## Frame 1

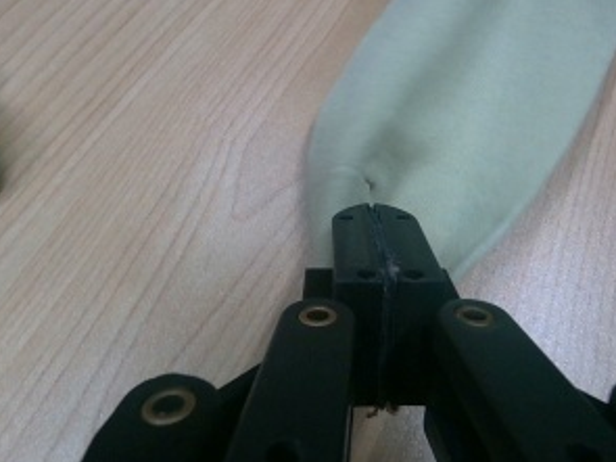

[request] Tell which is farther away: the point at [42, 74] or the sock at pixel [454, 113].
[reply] the point at [42, 74]
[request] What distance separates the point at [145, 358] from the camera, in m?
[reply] 0.11 m
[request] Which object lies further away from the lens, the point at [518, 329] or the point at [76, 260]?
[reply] the point at [76, 260]
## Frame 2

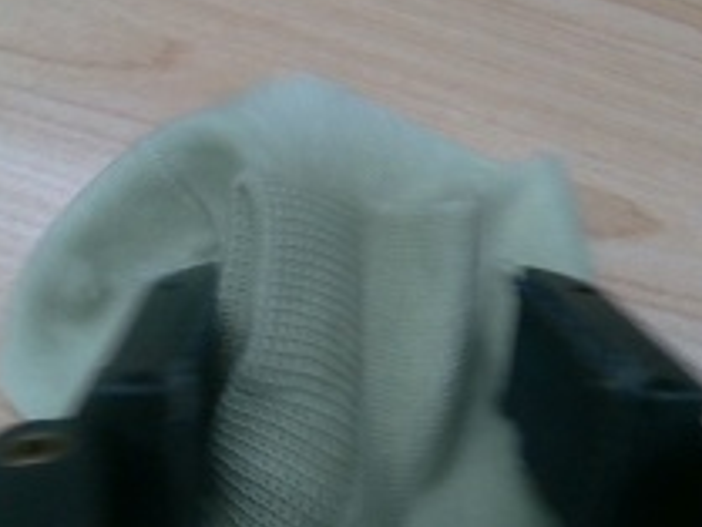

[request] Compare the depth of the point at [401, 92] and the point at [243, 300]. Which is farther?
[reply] the point at [401, 92]
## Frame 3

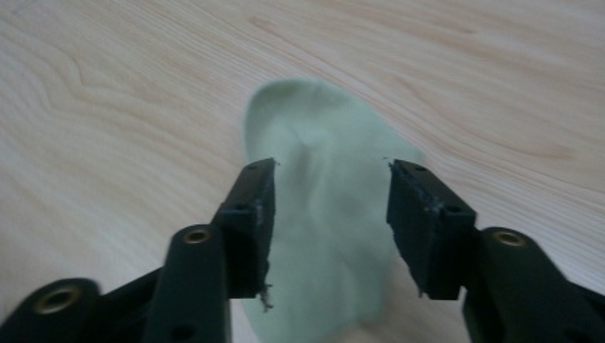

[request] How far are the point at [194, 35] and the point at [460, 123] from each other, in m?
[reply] 0.19 m
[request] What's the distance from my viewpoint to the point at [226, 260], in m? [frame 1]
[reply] 0.12 m
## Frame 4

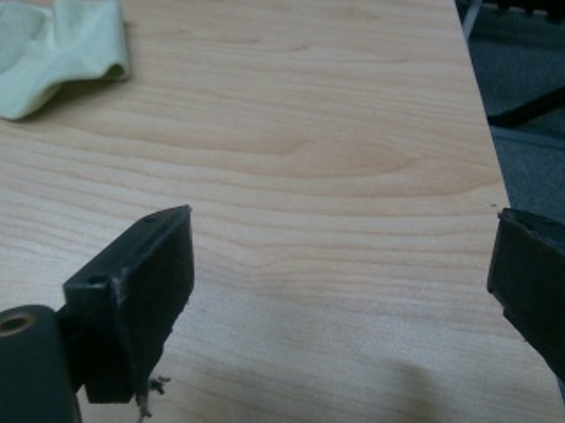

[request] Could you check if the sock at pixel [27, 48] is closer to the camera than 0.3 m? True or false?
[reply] true
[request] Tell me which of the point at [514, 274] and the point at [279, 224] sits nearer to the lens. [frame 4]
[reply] the point at [514, 274]
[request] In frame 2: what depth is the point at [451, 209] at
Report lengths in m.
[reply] 0.10 m
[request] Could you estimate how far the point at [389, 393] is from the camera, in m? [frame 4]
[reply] 0.11 m
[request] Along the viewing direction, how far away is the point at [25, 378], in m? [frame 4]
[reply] 0.05 m
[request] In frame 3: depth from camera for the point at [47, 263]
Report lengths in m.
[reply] 0.17 m
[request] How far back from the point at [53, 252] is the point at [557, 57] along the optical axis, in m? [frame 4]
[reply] 1.26 m
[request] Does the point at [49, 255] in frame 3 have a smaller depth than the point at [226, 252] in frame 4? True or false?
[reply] false
